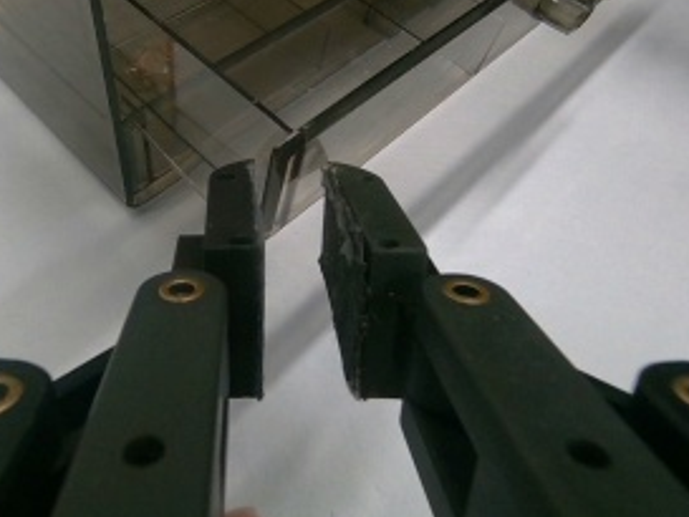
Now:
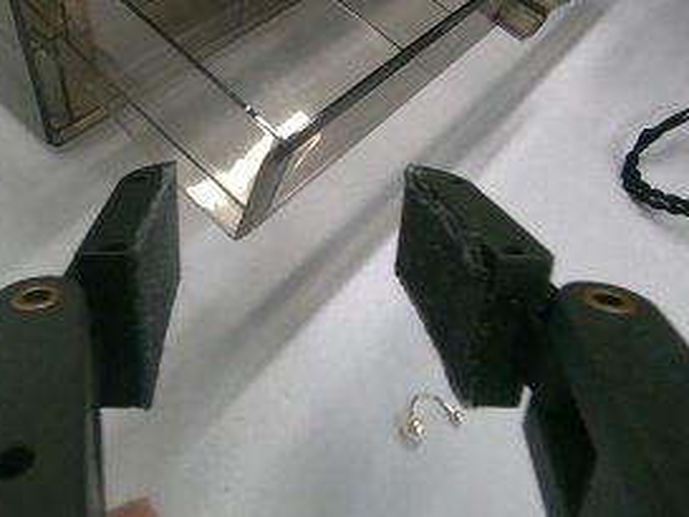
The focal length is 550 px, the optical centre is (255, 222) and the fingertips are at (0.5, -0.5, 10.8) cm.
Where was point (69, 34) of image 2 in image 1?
[155, 102]
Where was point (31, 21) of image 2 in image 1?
[122, 94]
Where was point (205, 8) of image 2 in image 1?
[287, 63]
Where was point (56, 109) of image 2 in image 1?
[138, 173]
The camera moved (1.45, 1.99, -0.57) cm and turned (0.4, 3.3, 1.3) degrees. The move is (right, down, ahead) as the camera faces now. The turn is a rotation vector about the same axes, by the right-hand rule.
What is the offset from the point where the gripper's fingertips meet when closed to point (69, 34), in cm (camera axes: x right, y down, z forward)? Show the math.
Same point in image 1: (155, 102)
Lens distortion: small
Corrected for the turn = (155, 102) rotated by (-0.4, -3.3, -1.3) degrees = (119, 107)
Parallax in y = 107 - 34 = 73 px
Pixels from centre = 107 - 222 = -115 px
Depth = (focal length * move down - pixels from centre * move ahead) / parallax = (550 * 1.99 - (-115) * (-0.57)) / 73 = (1094.5 - 65.55) / 73 = 1028.95 / 73 = 14.1 cm
Right of the camera = (x - centre x) * depth / focal length = (69 - 255) * 14.1 / 550 = -4.8 cm
Down from the camera = (y - centre y) * depth / focal length = (34 - 222) * 14.1 / 550 = -4.8 cm
Offset = (right, down, depth) - fingertips = (-4.8, -4.8, 14.1) - (0.5, -0.5, 10.8) = (-5.3, -4.3, 3.3) cm
Between the fingers? no
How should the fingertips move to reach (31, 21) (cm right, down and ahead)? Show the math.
Same point in image 1: (122, 94)
Lens distortion: small
Corrected for the turn = (122, 94) rotated by (-0.4, -3.3, -1.3) degrees = (85, 99)
Parallax in y = 99 - 21 = 78 px
Pixels from centre = 99 - 222 = -123 px
Depth = (focal length * move down - pixels from centre * move ahead) / parallax = (550 * 1.99 - (-123) * (-0.57)) / 78 = (1094.5 - 70.11) / 78 = 1024.39 / 78 = 13.1 cm
Right of the camera = (x - centre x) * depth / focal length = (31 - 255) * 13.1 / 550 = -5.3 cm
Down from the camera = (y - centre y) * depth / focal length = (21 - 222) * 13.1 / 550 = -4.8 cm
Offset = (right, down, depth) - fingertips = (-5.3, -4.8, 13.1) - (0.5, -0.5, 10.8) = (-5.8, -4.3, 2.3) cm
Between the fingers? no
